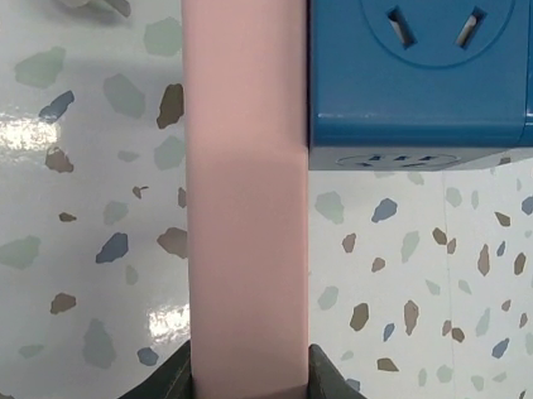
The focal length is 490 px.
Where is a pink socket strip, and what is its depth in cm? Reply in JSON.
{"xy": [243, 6], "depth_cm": 9.8}
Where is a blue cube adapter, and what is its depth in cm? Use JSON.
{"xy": [447, 63], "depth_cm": 9.6}
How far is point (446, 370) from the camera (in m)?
0.315
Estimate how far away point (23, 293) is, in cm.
18.7
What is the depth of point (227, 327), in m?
0.107
